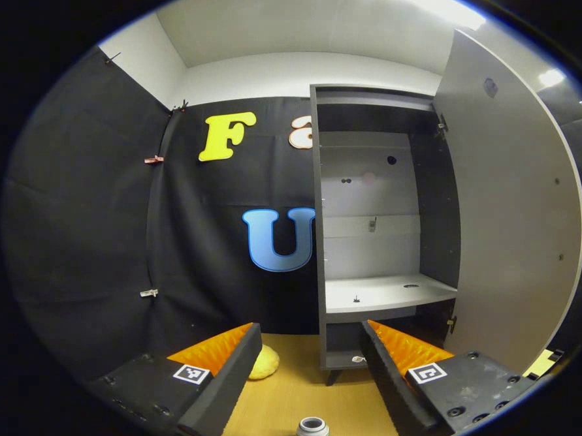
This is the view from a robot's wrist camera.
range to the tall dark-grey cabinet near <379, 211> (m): 0.637
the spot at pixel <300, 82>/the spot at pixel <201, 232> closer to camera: spot at pixel <201, 232>
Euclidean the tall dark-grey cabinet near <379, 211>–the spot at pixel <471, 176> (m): 0.346
